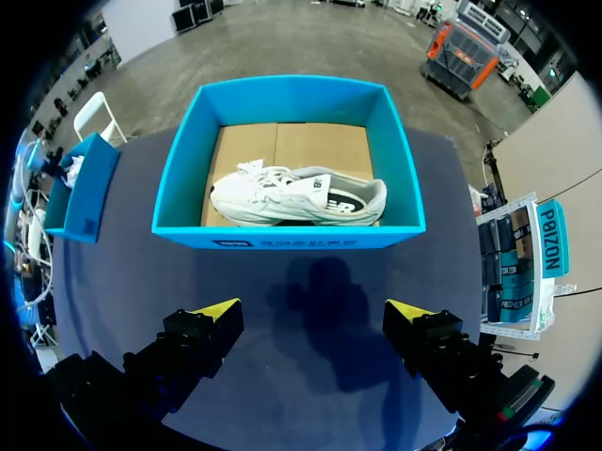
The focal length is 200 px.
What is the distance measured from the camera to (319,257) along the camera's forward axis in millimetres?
356

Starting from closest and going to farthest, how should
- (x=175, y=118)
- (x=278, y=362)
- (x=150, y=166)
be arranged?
(x=278, y=362), (x=150, y=166), (x=175, y=118)

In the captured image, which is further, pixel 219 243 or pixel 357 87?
pixel 357 87

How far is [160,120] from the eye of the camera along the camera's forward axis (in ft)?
4.287

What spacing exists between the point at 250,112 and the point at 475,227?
631 millimetres

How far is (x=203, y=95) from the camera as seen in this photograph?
278mm

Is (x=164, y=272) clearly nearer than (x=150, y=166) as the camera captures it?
Yes

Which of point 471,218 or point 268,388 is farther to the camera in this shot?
point 471,218

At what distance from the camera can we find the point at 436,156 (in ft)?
1.450

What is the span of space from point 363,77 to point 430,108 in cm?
80.3

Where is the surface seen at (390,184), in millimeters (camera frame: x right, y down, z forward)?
(135, -82, 326)

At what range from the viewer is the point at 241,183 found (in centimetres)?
29.1

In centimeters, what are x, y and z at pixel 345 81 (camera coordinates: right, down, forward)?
(5.9, -28.2, 29.2)

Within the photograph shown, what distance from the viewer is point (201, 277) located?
328 millimetres

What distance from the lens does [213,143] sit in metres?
0.376

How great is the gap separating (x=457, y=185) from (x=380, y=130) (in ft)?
0.931

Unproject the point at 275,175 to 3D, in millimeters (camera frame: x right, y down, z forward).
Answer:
(-58, -83, 283)

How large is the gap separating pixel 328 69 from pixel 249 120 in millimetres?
1887

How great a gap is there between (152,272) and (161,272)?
0.027m

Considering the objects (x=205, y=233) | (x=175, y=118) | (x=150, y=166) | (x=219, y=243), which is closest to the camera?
(x=205, y=233)

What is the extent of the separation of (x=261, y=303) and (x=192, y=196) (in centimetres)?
23.3

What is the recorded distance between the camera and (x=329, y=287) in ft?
1.134

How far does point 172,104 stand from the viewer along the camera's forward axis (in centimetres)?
136.3
